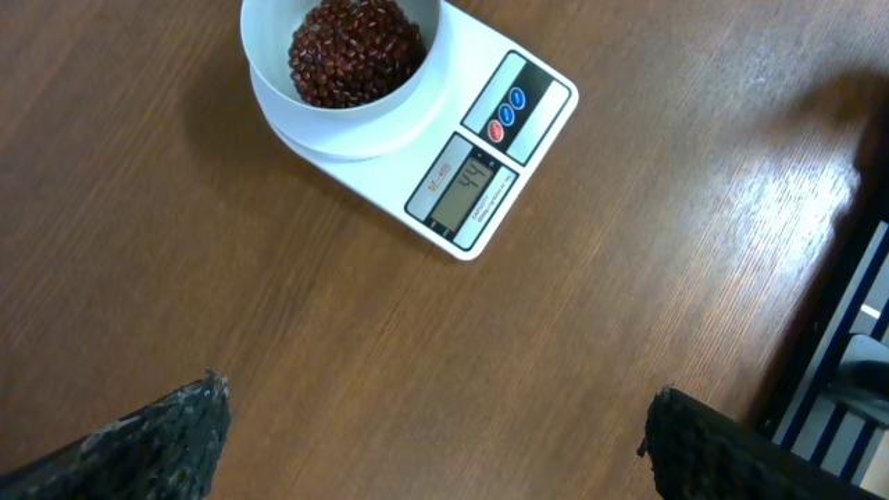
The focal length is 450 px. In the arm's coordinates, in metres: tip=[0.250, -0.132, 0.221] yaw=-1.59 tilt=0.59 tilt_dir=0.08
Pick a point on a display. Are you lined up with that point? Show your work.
Display: pixel (449, 214)
Going straight down, the gripper lands at: (464, 338)
Gap right in the image ≈ -0.011 m
Gap up in the image ≈ 0.087 m
Image right, in the arm's axes = (cos(yaw), sin(yaw)) = (cos(-1.59), sin(-1.59)) = (-0.019, -1.000)
Image up, in the arm's axes = (-sin(yaw), cos(yaw)) = (1.000, -0.019)
Move = gap right × image right + gap up × image up = -0.011 × (-0.019, -1.000) + 0.087 × (1.000, -0.019) = (0.087, 0.009) m
Goal = tip + move = (0.250, -0.132) + (0.087, 0.009) = (0.337, -0.123) m
Length of the move = √(0.087² + 0.009²) = 0.087 m
Lined up (within 0.02 m)? 0.087 ≥ 0.02, so no
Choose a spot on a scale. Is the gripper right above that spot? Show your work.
Scale: pixel (439, 160)
Going straight down, the gripper lands at: (464, 338)
Gap right in the image ≈ -0.017 m
Gap up in the image ≈ 0.125 m
Image right, in the arm's axes = (cos(yaw), sin(yaw)) = (cos(-1.59), sin(-1.59)) = (-0.019, -1.000)
Image up, in the arm's axes = (-sin(yaw), cos(yaw)) = (1.000, -0.019)
Move = gap right × image right + gap up × image up = -0.017 × (-0.019, -1.000) + 0.125 × (1.000, -0.019) = (0.125, 0.015) m
Goal = tip + move = (0.250, -0.132) + (0.125, 0.015) = (0.375, -0.117) m
Length of the move = √(0.125² + 0.015²) = 0.126 m
Lined up (within 0.02 m)? 0.126 ≥ 0.02, so no
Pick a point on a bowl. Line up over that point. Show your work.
Bowl: pixel (275, 25)
Going straight down, the gripper lands at: (464, 338)
Gap right in the image ≈ -0.121 m
Gap up in the image ≈ 0.202 m
Image right, in the arm's axes = (cos(yaw), sin(yaw)) = (cos(-1.59), sin(-1.59)) = (-0.019, -1.000)
Image up, in the arm's axes = (-sin(yaw), cos(yaw)) = (1.000, -0.019)
Move = gap right × image right + gap up × image up = -0.121 × (-0.019, -1.000) + 0.202 × (1.000, -0.019) = (0.204, 0.117) m
Goal = tip + move = (0.250, -0.132) + (0.204, 0.117) = (0.454, -0.015) m
Length of the move = √(0.204² + 0.117²) = 0.235 m
Lined up already (within 0.02 m)? 0.235 ≥ 0.02, so no
